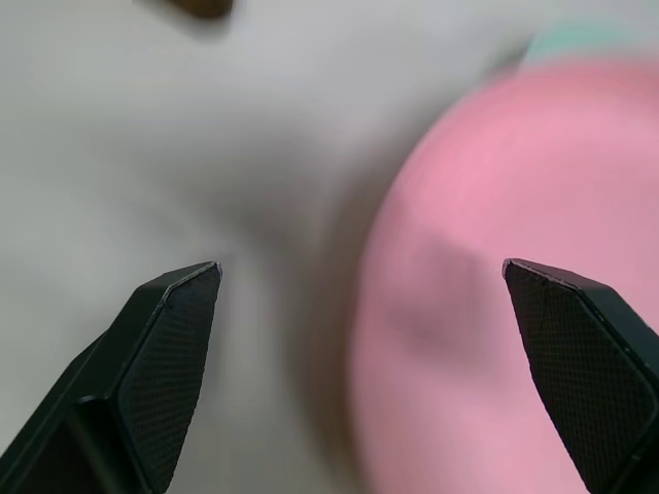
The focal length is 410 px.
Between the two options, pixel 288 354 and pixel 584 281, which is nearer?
pixel 584 281

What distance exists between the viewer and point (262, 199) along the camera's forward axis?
0.13 meters

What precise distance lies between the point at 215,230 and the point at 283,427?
0.06m

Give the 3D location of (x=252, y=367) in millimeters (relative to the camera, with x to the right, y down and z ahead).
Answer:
(-20, 34, 113)

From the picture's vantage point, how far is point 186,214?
123 millimetres

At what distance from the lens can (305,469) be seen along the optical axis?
0.350 feet

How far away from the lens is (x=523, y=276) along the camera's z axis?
94mm

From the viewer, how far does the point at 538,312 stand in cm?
8.7

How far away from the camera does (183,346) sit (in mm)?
77

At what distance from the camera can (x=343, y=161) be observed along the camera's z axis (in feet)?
0.47

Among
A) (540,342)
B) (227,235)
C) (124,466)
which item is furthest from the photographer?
(227,235)

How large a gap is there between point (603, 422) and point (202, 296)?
3.04 inches

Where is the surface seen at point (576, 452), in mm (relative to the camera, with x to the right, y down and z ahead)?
(45, 37, 72)

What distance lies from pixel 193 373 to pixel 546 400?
7.2cm

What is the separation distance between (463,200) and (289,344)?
0.07 metres

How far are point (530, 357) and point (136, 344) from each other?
0.08 metres

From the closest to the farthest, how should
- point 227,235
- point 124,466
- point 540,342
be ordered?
point 124,466
point 540,342
point 227,235

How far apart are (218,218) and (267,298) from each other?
2.9 cm

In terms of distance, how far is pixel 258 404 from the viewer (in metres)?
0.11

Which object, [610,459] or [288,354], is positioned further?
[288,354]

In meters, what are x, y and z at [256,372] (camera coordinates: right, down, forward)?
(-0.019, 0.035, 0.113)

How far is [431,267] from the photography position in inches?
4.88
